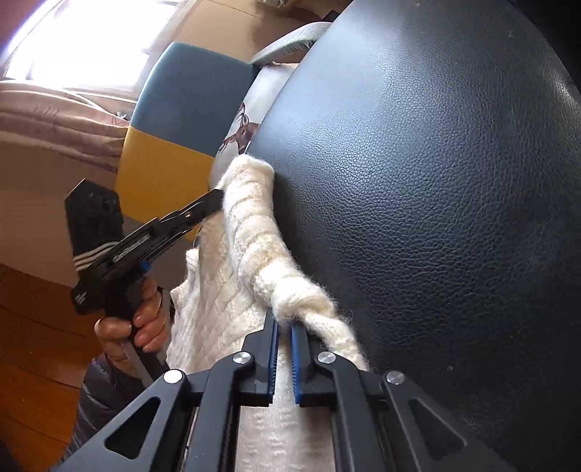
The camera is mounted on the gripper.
Question: Is the spot at pixel (x=436, y=211) nearer the camera than the spot at pixel (x=133, y=154), or is it the reverse? Reply in plain English.
Answer: The nearer one is the spot at pixel (x=436, y=211).

Question: What's the depth to the spot at pixel (x=353, y=276)? Answer in m. Reply in plain English.
Answer: It's 0.102 meters away.

Question: Please compute the straight-line distance between the spot at pixel (x=436, y=211) and the spot at pixel (x=133, y=154). Answer in m. Reply in plain English.
Answer: Approximately 0.961 meters.

Question: Please report the distance between the lens and the spot at pixel (x=371, y=359). Answer in m. Reply in plain English.
Answer: Its depth is about 0.082 meters.

Question: Depth estimate for the spot at pixel (x=445, y=181), please. Answer in m. Reply in plain English.
Answer: I'd estimate 0.068 meters.

Question: Length of the straight line joining the spot at pixel (x=452, y=154) and the spot at pixel (x=418, y=229)? Answer in m. Reply in plain English.
Answer: 0.036 meters or so.

